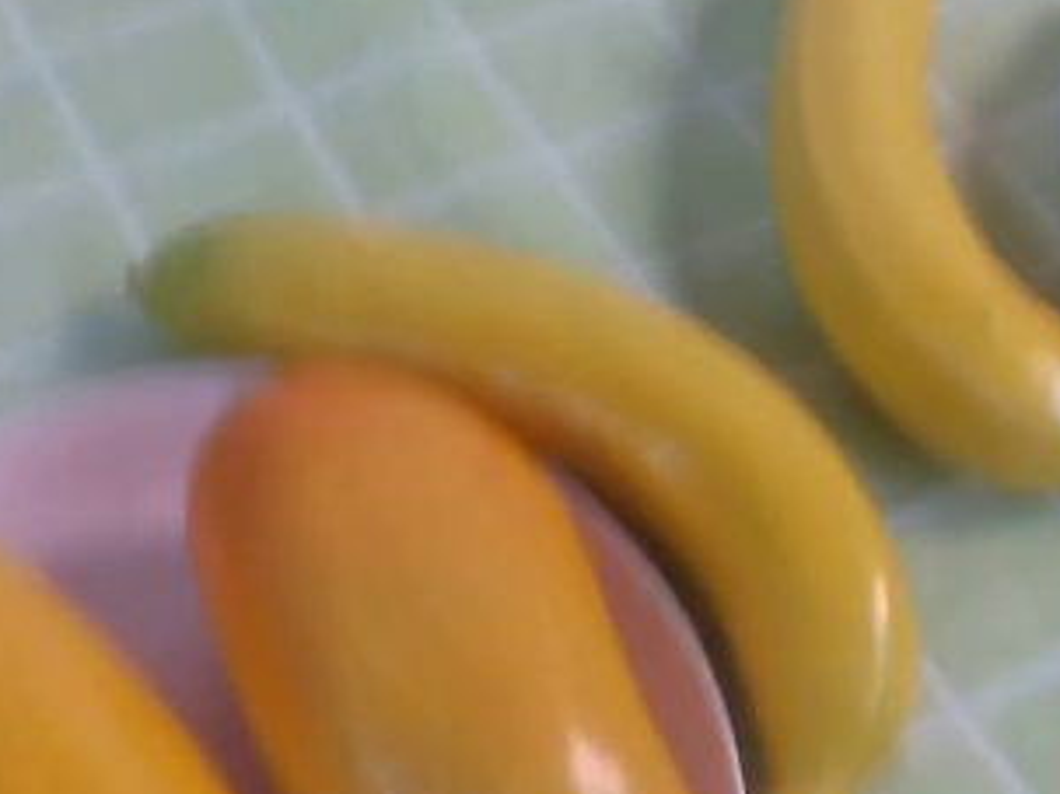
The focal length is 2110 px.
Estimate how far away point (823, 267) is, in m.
0.434
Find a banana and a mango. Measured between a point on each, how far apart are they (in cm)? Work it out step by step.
Banana: at (624, 390), depth ≈ 39.9 cm
Mango: at (467, 760), depth ≈ 32.9 cm
Offset across the image ≈ 6.3 cm
Depth offset = 39.9 - 32.9 = 7.0 cm
Total distance = √(offset across the image² + depth offset²) = √(6.3² + 7.0²) = 9.4 cm
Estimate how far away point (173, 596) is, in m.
0.410
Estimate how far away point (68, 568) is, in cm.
41.2
